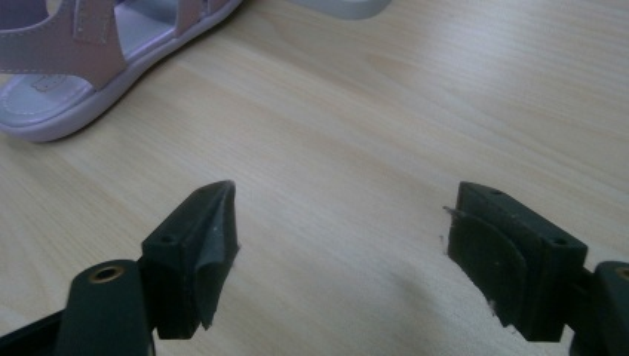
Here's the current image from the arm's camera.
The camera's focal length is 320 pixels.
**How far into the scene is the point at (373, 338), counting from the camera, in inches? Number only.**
6.0

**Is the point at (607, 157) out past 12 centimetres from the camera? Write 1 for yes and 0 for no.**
1

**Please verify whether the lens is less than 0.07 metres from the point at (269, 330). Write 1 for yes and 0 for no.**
0

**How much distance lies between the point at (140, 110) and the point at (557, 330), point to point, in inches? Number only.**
10.4

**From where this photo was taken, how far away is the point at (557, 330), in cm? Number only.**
7.1

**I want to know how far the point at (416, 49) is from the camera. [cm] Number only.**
24.1

